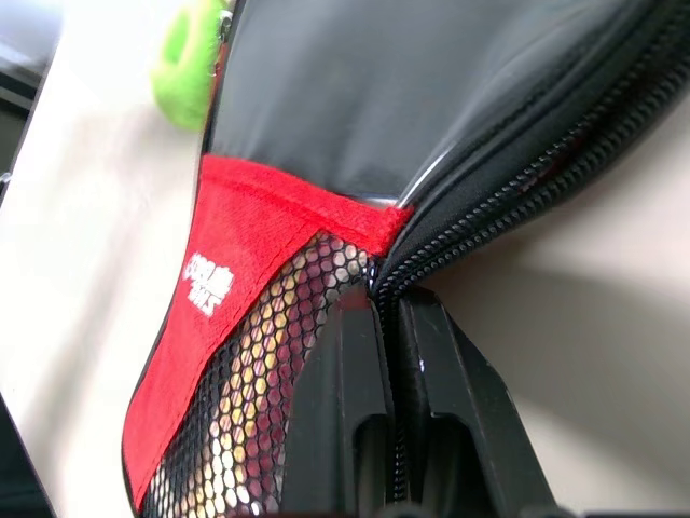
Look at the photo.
The camera depth at the spot at column 362, row 130 is 109 millimetres.
The distance between the lens and the spot at column 667, row 303 is 79 millimetres.
The actual distance between the spot at column 166, row 400 and the spot at column 202, row 372 is close to 28 millimetres.
From the spot at column 464, row 204 to the spot at column 667, row 303 it is 44 millimetres.
The z-distance from the camera to the spot at column 635, row 296 is 82 millimetres.
The spot at column 166, row 400 has a depth from the camera of 142 millimetres.
